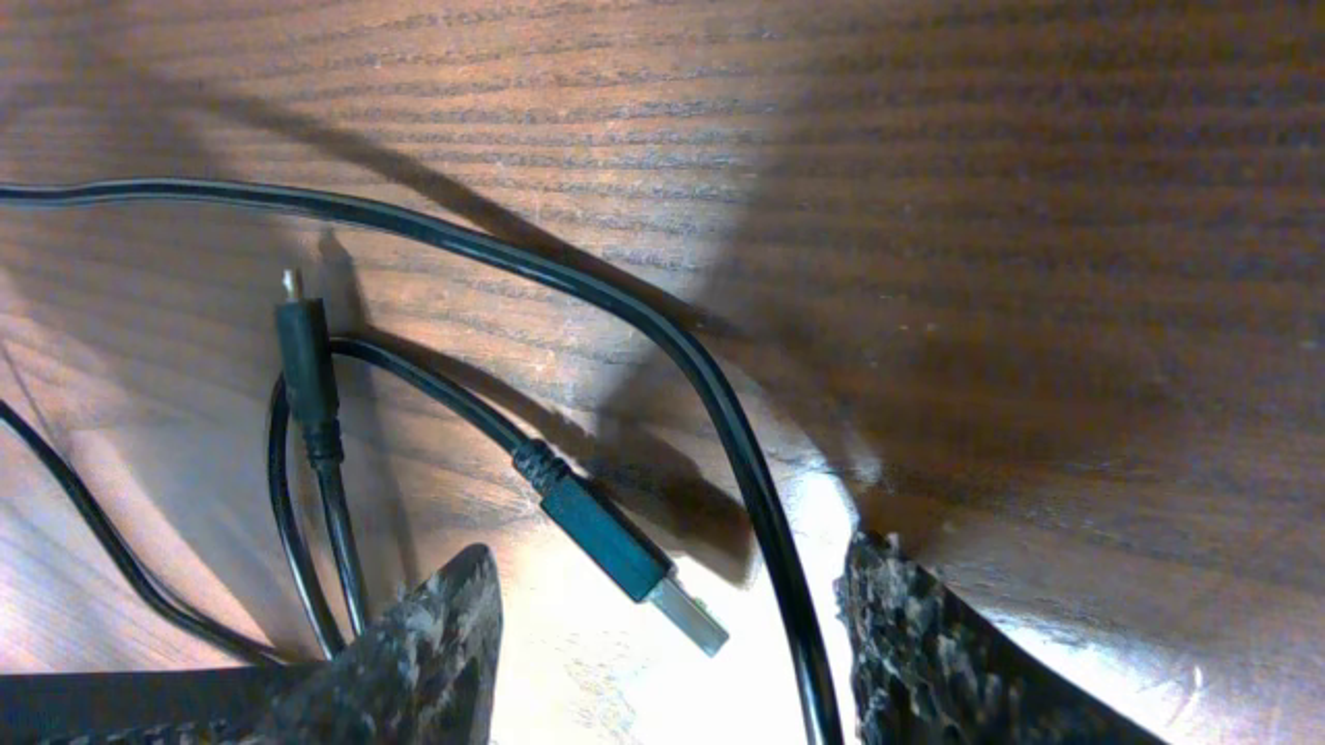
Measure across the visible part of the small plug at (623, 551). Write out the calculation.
Physical size ≈ 4.5 cm
Endpoints: (520, 448), (719, 647)
Size in the image = √((719 - 520)² + (647 - 448)²) = 281 px
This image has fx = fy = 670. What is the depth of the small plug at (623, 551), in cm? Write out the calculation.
Depth = focal length × physical size / size in the image = 670 × 4.5 / 281 = 10.7 cm
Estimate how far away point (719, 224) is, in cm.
8.7
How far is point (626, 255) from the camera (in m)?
0.09
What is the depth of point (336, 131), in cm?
11.1
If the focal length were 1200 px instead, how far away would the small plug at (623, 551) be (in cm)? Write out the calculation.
Depth = focal length × physical size / size in the image = 1200 × 4.5 / 281 = 19.2 cm
